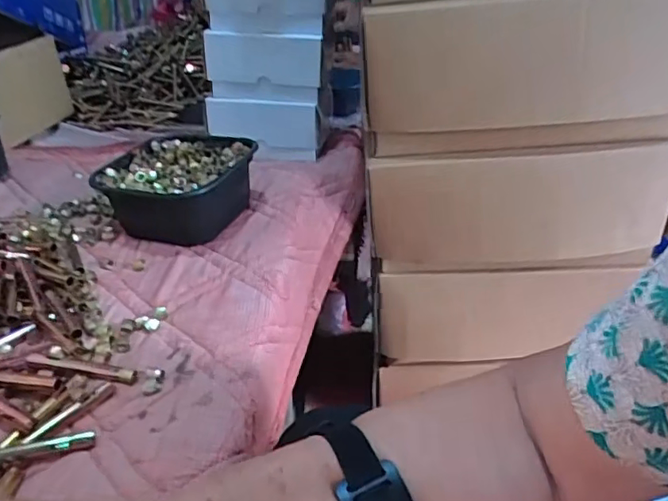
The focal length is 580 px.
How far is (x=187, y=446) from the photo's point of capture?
0.411m

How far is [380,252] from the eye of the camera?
0.804m

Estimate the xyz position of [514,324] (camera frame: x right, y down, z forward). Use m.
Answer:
(0.261, 0.107, 0.854)

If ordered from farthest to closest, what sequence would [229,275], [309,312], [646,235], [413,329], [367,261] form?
[367,261], [413,329], [646,235], [309,312], [229,275]

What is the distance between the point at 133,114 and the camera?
1.079 meters

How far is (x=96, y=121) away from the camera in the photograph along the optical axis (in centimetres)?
107.5

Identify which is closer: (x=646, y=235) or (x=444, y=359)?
(x=646, y=235)

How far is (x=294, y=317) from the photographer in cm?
62.1

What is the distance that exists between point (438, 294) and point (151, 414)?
19.36 inches

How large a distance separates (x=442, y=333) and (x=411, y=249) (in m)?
0.151

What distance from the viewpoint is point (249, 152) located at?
692mm

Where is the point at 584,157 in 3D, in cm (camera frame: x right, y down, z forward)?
(30.8, -11.5, 72.8)

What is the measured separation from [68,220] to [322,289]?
1.086 ft

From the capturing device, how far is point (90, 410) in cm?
45.1

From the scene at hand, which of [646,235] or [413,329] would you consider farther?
[413,329]

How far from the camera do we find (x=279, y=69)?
82.1cm

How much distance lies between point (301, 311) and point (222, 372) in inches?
7.02

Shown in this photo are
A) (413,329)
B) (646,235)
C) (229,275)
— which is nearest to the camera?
(229,275)

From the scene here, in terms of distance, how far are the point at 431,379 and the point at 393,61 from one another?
1.587ft

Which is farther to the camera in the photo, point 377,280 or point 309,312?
point 377,280

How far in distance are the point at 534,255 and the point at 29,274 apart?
1.978 ft

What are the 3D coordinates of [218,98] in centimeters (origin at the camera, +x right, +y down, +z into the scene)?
(-17.1, -22.6, 85.4)

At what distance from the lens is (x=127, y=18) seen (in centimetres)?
202.1
